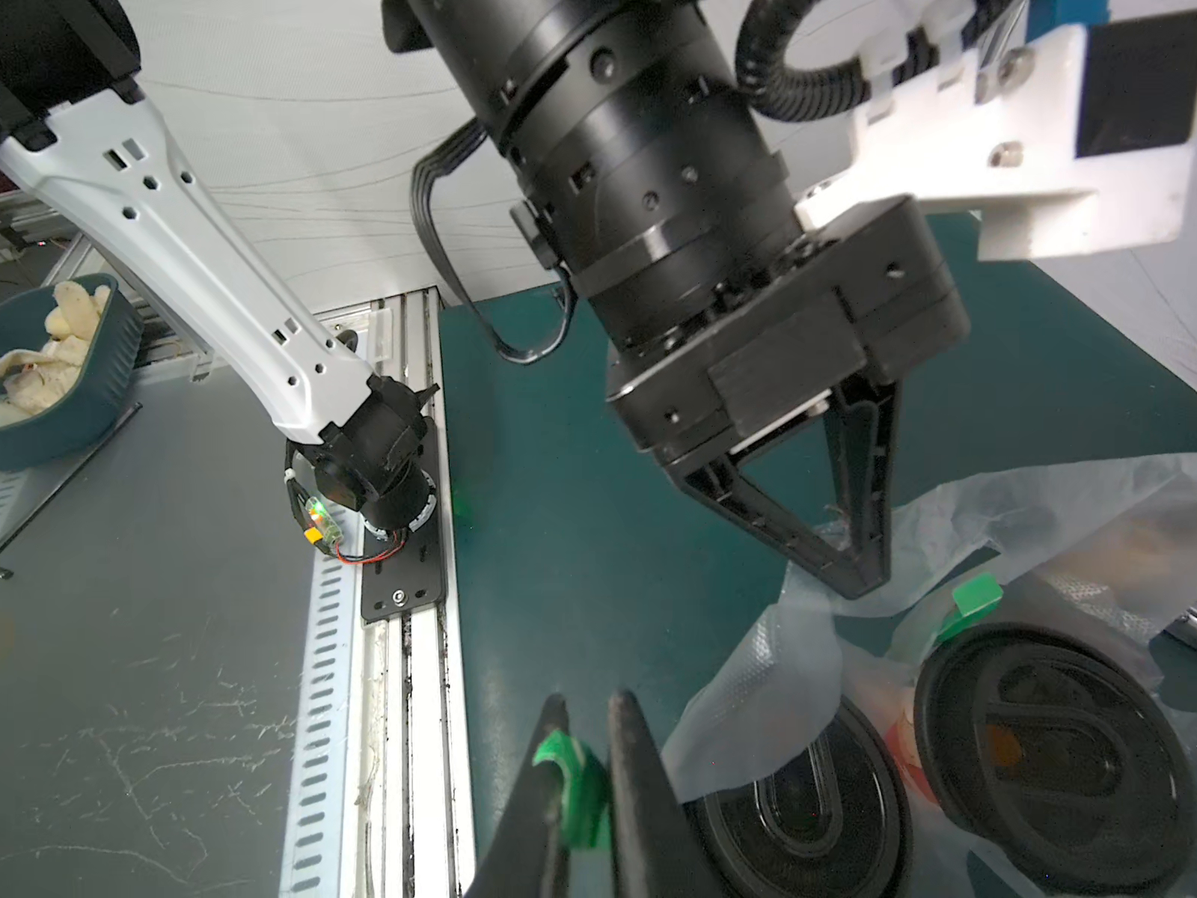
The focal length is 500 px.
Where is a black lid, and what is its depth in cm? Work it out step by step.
Location: (1051, 753)
Endpoints: (997, 842), (1123, 672)
Size in pixels = sqrt((1123 - 997)^2 + (842 - 672)^2) = 212 px
Physical size: about 8.2 cm
Distance from the camera = focal length * physical size / size in pixels = 500 * 8.2 / 212 = 19.3 cm
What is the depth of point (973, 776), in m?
0.190
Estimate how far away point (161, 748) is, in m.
0.393
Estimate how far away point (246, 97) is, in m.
0.502
